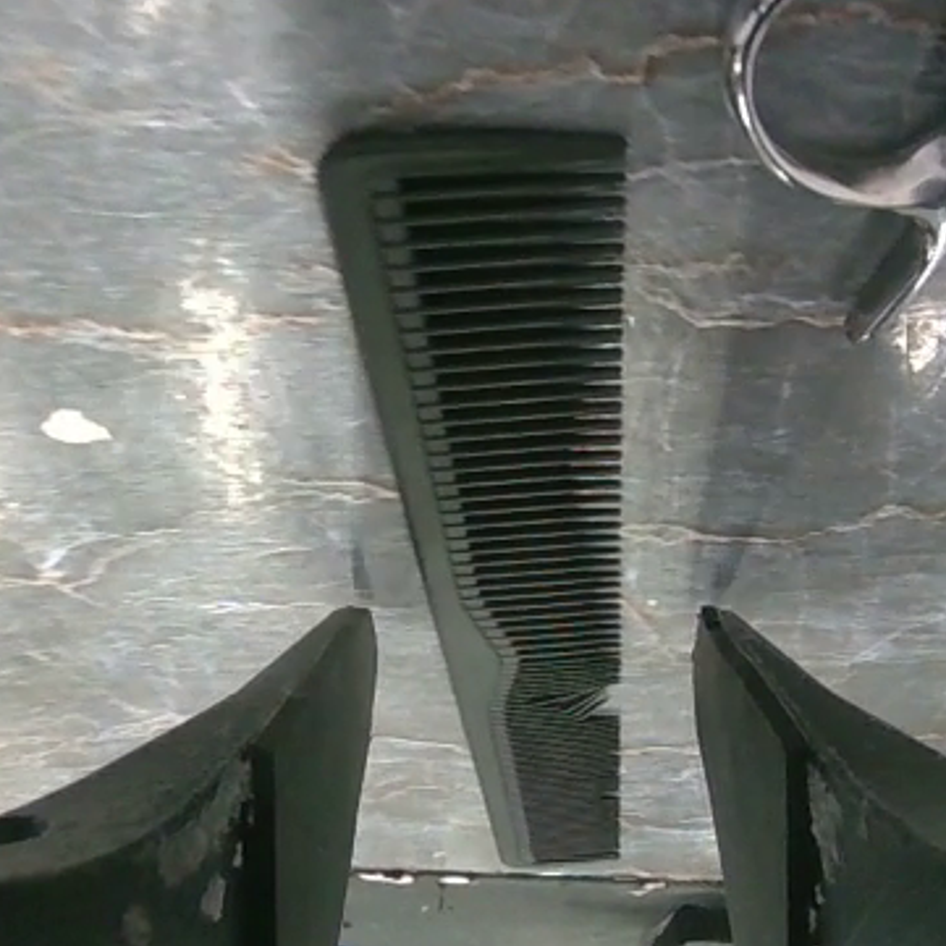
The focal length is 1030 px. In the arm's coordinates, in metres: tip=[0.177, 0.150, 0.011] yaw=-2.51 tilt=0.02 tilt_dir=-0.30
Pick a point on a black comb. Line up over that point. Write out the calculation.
Black comb: pixel (480, 237)
Going straight down, the gripper lands at: (535, 607)
Error right in the image ≈ -0.004 m
Error up in the image ≈ 0.065 m
Image right, in the arm's axes = (cos(yaw), sin(yaw)) = (cos(-2.51), sin(-2.51)) = (-0.807, -0.590)
Image up, in the arm's axes = (-sin(yaw), cos(yaw)) = (0.590, -0.807)
Move = error right * image right + error up * image up = -0.004 * (-0.807, -0.590) + 0.065 * (0.590, -0.807) = (0.042, -0.050) m
Goal = tip + move = (0.177, 0.150) + (0.042, -0.050) = (0.219, 0.100) m
Distance to move = sqrt(0.042^2 + (-0.050)^2) = 0.065 m
Already lined up (within 0.02 m)? 0.065 >= 0.02, so no
